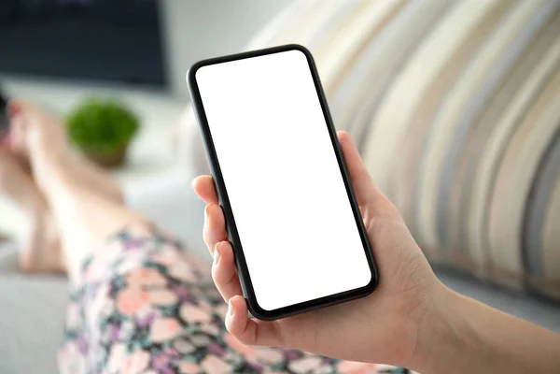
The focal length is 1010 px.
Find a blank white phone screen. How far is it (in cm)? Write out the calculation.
Position in the image: (283, 179)
Edges: (245, 59), (318, 296)
Apparent size = sqrt((318 - 245)^2 + (296 - 59)^2) = 248 px
Actual size ≈ 13.8 cm
Distance = focal length * actual size / apparent size = 1010 * 13.8 / 248 = 56.2 cm
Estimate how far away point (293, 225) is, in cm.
55.7
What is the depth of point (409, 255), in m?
0.539
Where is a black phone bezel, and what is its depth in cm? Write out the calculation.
Position in the image: (228, 207)
Edges: (231, 55), (315, 308)
Apparent size = sqrt((315 - 231)^2 + (308 - 55)^2) = 267 px
Actual size ≈ 14.3 cm
Distance = focal length * actual size / apparent size = 1010 * 14.3 / 267 = 54.1 cm
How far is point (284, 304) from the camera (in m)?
0.538
